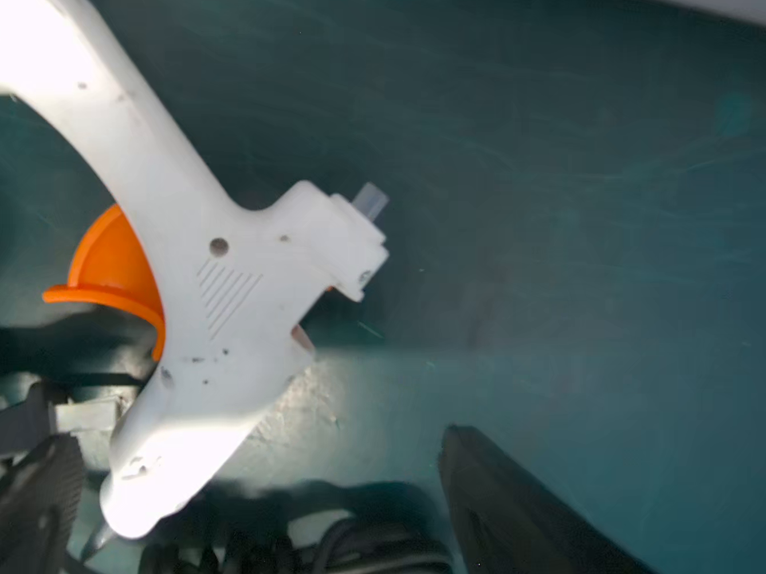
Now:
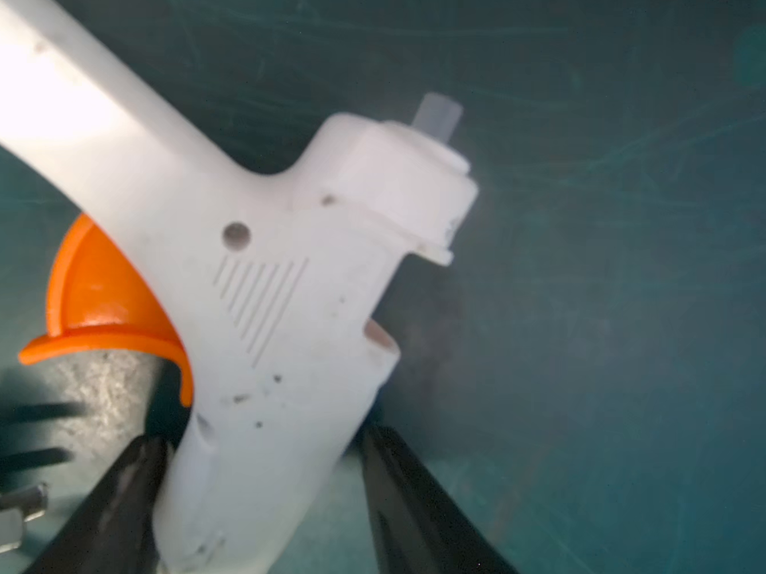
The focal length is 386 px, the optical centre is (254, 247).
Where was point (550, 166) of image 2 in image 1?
[579, 180]
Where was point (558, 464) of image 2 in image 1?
[565, 416]
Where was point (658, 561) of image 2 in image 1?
[635, 507]
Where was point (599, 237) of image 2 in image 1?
[610, 237]
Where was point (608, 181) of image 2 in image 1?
[619, 196]
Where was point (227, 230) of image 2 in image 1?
moved
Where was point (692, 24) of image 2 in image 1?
[686, 89]
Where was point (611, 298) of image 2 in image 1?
[615, 286]
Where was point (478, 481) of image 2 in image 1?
[503, 424]
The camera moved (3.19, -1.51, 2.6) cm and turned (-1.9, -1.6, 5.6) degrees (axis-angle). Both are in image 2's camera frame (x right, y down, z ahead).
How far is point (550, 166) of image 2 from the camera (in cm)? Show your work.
Same point in image 1: (579, 180)
Lens distortion: small
Without the rotation = (579, 180) rotated by (1.9, 1.6, -5.6) degrees = (591, 132)
Parallax in x = 591 - 550 = 41 px
Pixels from centre = 591 - 254 = 337 px
Depth = (focal length * move right - pixels from centre * move ahead) / parallax = (386 * 3.19 - 337 * 2.6) / 41 = (1231.34 - 876.2) / 41 = 355.14 / 41 = 8.7 cm
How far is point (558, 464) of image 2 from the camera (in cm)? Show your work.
Same point in image 1: (565, 416)
Lens distortion: small, but non-square pixels can throw off triangulation
Depth by eye ≈ 10.0 cm
